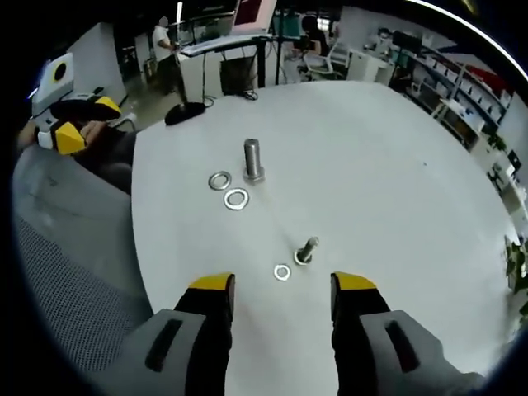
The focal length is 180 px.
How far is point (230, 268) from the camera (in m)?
0.185
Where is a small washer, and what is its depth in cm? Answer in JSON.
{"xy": [239, 206], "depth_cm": 23.2}
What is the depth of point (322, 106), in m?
0.421
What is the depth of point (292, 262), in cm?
19.2
